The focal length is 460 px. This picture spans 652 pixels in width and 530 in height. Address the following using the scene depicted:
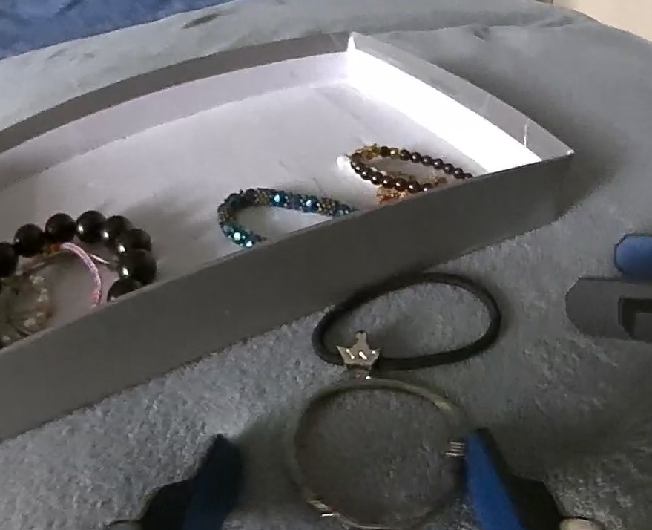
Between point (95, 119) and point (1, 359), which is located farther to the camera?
point (95, 119)

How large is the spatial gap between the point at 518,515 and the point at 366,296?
0.09 meters

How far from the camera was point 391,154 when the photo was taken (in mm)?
214

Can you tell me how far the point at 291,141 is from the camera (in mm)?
237

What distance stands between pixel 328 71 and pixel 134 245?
7.65 inches

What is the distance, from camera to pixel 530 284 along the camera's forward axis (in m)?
0.16

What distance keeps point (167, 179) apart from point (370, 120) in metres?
0.12

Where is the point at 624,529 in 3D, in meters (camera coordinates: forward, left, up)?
(0.086, -0.078, -0.067)

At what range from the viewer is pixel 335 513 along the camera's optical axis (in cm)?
9.9

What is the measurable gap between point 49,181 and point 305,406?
8.22 inches

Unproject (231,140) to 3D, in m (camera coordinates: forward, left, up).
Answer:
(0.240, 0.051, 0.068)

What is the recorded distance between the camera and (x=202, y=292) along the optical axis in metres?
0.12

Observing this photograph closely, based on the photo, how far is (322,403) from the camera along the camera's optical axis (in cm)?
12.2

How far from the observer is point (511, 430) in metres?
0.11

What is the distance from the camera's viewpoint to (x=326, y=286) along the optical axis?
0.14 meters

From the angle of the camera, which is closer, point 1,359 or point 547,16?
point 1,359

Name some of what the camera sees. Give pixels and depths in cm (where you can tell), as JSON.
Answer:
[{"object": "blue bracelet", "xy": [272, 211]}, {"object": "black bead bracelet", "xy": [57, 277]}, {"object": "black hair tie", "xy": [413, 322]}, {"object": "dark bead bracelet", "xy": [406, 170]}, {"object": "silver bangle", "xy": [380, 456]}, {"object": "white tray", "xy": [205, 315], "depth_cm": 12.5}]

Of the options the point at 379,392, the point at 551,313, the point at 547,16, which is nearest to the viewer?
the point at 379,392
